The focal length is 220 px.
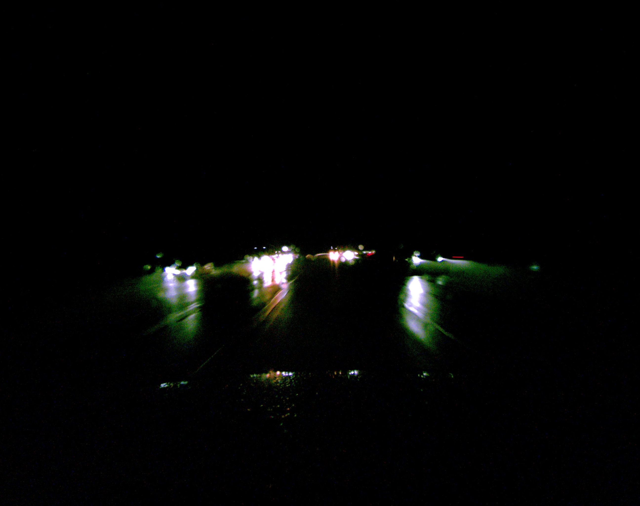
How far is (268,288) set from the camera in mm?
11094

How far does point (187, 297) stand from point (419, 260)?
648 inches

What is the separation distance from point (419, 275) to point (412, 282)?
3.52m

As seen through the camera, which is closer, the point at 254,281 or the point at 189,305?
the point at 189,305

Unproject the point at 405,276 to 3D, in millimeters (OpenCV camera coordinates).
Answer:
(5611, 1371, 14959)

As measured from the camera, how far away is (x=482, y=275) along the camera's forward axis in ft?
47.0

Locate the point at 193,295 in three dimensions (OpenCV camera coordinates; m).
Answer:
(-5.53, 1.72, 9.72)

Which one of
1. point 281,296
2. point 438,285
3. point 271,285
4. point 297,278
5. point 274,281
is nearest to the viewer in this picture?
point 281,296

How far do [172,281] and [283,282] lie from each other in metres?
9.64

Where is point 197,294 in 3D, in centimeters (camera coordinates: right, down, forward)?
(-542, 171, 986)

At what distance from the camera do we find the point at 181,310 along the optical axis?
275 inches

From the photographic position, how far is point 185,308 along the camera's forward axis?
23.8 feet

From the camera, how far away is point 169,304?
26.1 ft

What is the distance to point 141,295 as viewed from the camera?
10.3 meters

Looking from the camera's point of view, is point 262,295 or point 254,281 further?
point 254,281

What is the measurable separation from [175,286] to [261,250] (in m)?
35.2

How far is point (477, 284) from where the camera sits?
10.6m

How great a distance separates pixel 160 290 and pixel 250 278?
16.4ft

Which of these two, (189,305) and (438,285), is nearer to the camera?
(189,305)

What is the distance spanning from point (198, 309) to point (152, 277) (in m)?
17.8

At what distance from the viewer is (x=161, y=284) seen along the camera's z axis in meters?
15.0

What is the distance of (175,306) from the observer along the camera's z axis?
764 centimetres

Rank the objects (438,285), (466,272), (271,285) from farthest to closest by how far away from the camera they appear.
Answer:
(466,272)
(271,285)
(438,285)
